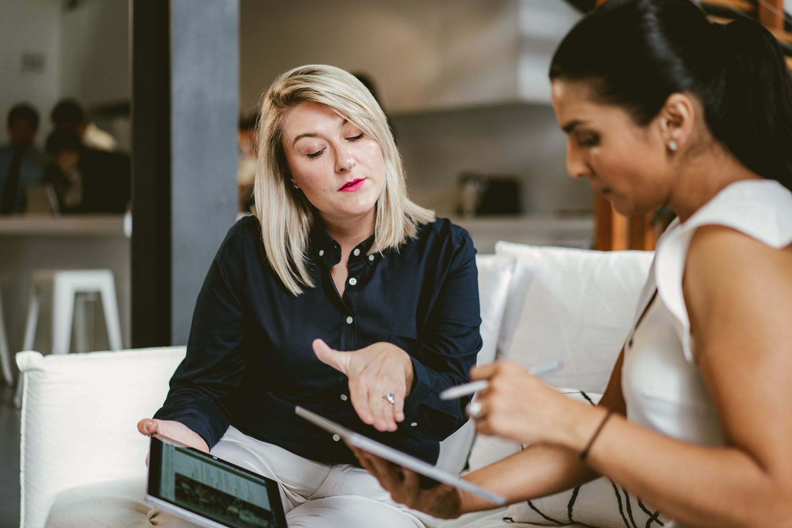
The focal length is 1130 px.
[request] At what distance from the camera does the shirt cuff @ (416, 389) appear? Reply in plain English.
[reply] That's 5.1 feet.
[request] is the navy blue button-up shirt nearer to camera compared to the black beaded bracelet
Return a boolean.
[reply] false
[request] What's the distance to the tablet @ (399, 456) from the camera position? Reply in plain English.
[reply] About 3.8 feet from the camera.
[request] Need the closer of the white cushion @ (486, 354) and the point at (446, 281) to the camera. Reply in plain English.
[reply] Should be the point at (446, 281).
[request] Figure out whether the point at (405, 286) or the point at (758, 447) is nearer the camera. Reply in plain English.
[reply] The point at (758, 447), I think.
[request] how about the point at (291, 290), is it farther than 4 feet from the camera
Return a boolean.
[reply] true
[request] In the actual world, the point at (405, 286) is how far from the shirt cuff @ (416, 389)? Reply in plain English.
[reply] About 0.8 feet apart.
